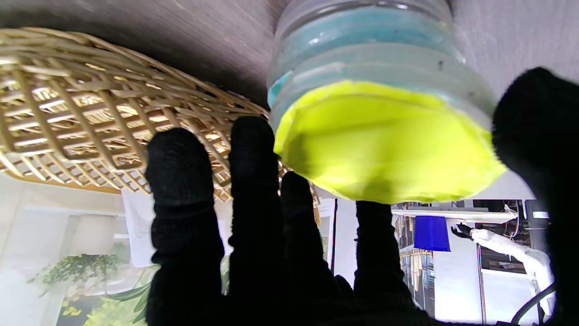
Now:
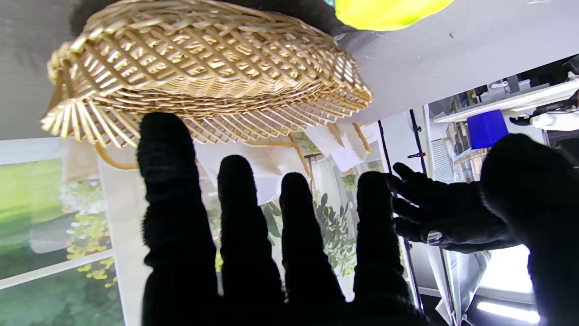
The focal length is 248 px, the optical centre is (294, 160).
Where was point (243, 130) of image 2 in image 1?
hidden
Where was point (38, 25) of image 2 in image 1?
out of view
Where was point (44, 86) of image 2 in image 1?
out of view
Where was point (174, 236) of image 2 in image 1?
on the gripper
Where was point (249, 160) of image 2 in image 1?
hidden
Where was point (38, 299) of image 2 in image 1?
out of view
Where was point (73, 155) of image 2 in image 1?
out of view
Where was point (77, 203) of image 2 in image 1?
out of view
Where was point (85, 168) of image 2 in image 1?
out of view
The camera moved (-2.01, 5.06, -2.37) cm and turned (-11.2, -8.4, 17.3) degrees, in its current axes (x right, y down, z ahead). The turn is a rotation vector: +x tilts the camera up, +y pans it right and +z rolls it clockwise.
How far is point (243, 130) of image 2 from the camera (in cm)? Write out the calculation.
In image 1: hidden, so can't triangulate
Estimated depth ≈ 39.2 cm
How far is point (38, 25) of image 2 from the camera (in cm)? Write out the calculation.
In image 1: out of view, so can't triangulate
Estimated depth ≈ 17.3 cm
